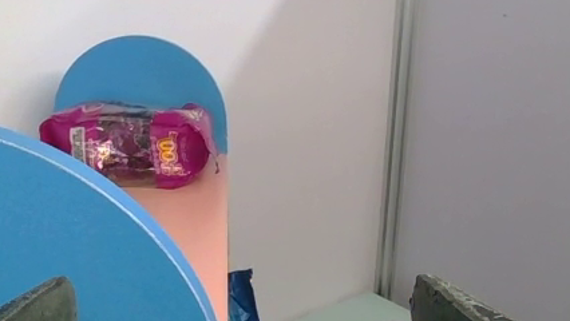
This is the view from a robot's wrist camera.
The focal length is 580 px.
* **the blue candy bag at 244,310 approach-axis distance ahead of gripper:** 18 cm
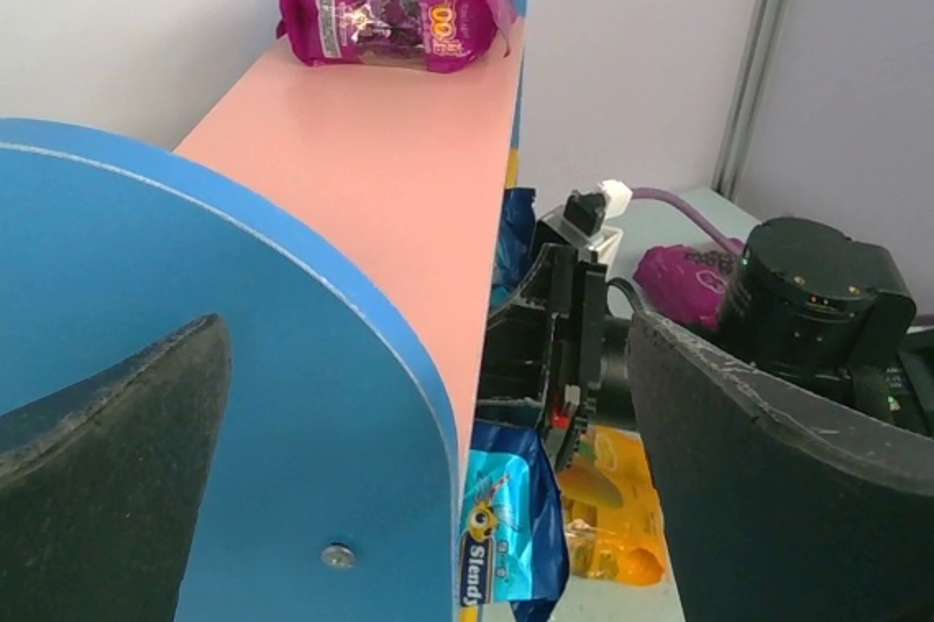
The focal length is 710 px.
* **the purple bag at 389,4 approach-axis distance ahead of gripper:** 36 cm
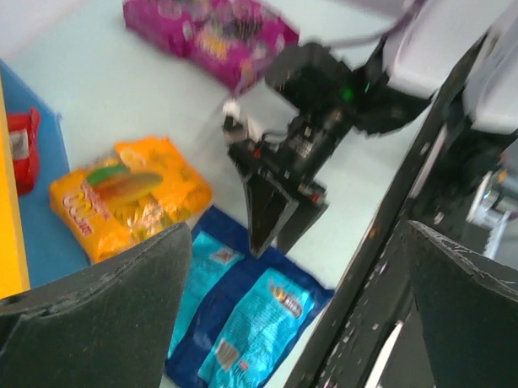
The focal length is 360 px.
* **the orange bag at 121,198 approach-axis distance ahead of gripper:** 19 cm
